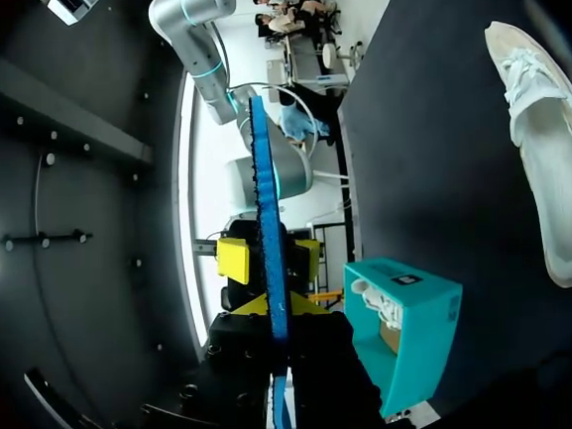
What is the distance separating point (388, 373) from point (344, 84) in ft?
10.462

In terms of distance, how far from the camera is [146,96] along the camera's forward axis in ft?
8.763

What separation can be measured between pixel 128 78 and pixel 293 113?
2.782 meters

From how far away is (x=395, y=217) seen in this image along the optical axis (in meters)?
0.535

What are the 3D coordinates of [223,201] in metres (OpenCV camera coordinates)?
(-0.966, -0.198, 3.145)

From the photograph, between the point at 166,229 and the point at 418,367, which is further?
the point at 166,229

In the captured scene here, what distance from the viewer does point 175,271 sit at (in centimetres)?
281.3

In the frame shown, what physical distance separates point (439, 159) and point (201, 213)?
327.4 cm

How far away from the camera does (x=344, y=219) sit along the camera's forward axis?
3.144 metres

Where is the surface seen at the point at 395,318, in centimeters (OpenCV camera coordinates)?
(24.6, 23.5, 38.4)

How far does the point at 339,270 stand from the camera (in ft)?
10.134

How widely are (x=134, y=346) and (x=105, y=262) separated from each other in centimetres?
128.5

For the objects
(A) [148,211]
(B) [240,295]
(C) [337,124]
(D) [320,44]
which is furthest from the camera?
(D) [320,44]

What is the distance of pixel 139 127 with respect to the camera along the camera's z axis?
263.9 centimetres

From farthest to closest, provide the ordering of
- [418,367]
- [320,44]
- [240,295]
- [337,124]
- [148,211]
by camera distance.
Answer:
[320,44] → [148,211] → [337,124] → [418,367] → [240,295]

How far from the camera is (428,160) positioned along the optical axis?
0.353 metres

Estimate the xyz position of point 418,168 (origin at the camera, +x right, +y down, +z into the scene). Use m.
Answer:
(0.300, -0.102, 0.397)

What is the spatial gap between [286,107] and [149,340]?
3731 millimetres

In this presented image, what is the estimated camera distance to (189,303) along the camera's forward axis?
2.703m

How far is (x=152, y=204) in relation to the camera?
279.8cm

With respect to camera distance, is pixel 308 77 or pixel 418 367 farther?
pixel 308 77

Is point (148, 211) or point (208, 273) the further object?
point (208, 273)

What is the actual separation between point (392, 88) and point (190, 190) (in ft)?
10.739
